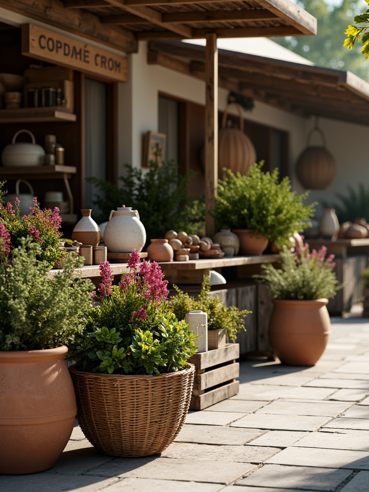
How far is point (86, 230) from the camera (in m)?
5.70
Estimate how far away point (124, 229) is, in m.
5.98
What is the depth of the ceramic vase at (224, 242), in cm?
736.3
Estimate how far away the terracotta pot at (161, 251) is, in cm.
627.0
